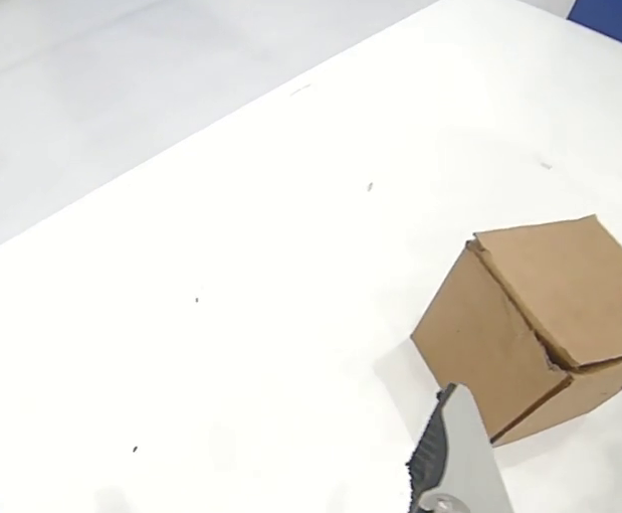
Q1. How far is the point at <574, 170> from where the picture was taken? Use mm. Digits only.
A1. 475

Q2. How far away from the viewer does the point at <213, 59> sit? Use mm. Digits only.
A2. 1938

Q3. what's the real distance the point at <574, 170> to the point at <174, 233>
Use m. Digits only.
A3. 0.344

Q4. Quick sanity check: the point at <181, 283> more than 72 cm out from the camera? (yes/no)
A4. no

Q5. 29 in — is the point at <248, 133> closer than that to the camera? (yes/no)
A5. yes

